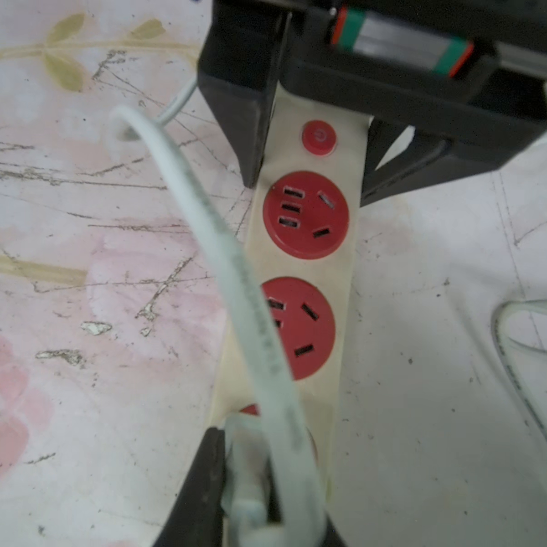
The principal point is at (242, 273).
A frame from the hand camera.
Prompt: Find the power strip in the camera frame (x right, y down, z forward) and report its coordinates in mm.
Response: [22, -46, 133]

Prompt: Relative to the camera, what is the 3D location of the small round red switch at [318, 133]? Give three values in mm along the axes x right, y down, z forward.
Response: [33, -55, 135]

